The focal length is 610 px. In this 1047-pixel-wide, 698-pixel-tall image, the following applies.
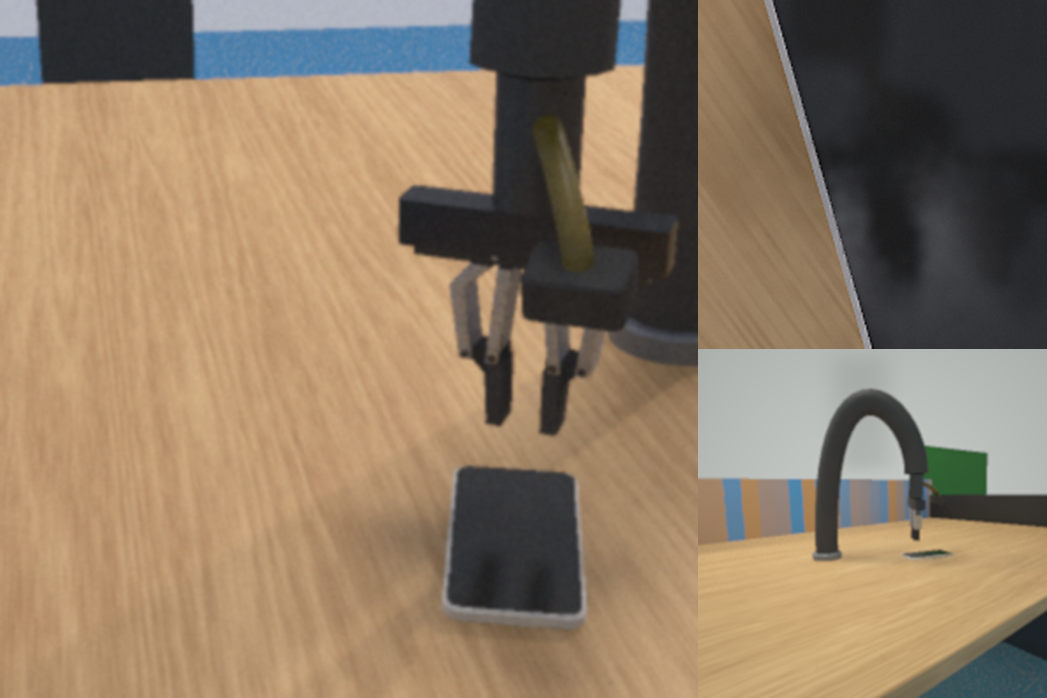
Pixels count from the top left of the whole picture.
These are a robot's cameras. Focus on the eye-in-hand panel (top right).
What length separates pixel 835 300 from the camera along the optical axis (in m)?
0.17

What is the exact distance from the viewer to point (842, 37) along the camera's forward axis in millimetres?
142

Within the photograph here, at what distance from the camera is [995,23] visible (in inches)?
5.66

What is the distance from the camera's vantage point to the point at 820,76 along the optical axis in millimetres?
144

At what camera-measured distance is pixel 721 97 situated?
0.15 metres

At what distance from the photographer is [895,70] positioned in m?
0.14

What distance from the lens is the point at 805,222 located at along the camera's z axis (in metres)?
0.16

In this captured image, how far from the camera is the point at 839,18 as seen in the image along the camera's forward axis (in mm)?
141
